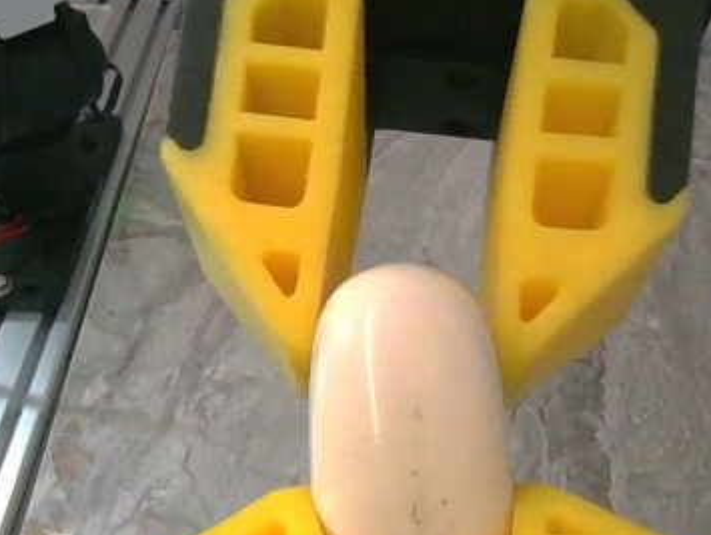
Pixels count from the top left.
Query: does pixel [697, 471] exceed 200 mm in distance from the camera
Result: Yes
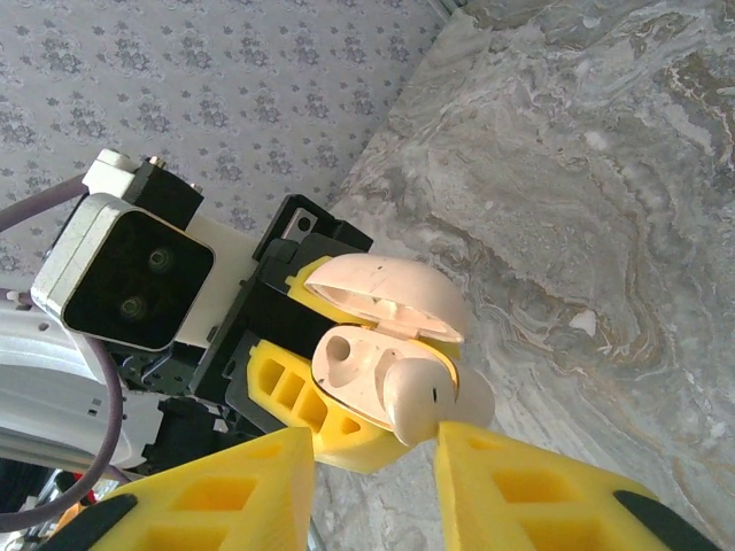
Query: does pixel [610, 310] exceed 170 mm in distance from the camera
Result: Yes
